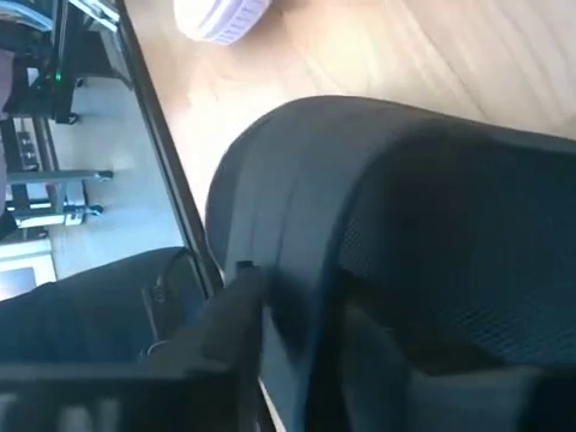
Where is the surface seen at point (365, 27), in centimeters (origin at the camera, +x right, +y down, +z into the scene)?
(2.8, -6.8, 14.1)

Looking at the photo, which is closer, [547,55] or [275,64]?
[547,55]

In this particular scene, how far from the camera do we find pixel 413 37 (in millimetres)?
127

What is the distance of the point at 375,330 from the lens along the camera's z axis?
75mm

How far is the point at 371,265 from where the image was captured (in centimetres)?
12.0

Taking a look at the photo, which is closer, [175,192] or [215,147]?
[215,147]

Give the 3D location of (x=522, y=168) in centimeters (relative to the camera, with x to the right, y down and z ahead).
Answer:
(5.7, -1.2, 9.8)

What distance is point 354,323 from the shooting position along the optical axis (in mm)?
85

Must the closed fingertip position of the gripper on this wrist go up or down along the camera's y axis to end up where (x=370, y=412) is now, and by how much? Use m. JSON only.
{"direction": "down", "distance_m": 0.021}

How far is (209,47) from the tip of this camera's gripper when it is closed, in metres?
0.179

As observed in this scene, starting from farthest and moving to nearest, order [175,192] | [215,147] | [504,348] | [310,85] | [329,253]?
[175,192], [215,147], [310,85], [504,348], [329,253]

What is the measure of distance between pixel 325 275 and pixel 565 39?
0.267 ft

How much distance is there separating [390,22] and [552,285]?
0.310 feet

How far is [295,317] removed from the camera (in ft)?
0.298

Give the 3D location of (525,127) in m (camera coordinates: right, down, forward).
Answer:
(0.062, -0.023, 0.105)

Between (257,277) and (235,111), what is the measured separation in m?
0.148

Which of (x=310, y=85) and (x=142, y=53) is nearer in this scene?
(x=310, y=85)

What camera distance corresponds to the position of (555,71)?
3.90 inches

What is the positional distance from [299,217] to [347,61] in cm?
8.6

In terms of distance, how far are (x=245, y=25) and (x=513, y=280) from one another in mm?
147

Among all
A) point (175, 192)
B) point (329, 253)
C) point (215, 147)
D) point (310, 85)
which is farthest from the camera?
point (175, 192)

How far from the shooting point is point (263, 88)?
194mm

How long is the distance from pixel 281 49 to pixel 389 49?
62mm

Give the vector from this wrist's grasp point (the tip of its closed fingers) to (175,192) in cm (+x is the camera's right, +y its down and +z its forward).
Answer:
(-9.0, -3.6, 18.5)

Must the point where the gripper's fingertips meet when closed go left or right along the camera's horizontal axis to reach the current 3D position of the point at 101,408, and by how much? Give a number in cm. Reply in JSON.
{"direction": "left", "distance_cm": 2.1}

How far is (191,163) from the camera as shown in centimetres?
27.1

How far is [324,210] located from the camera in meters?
0.084
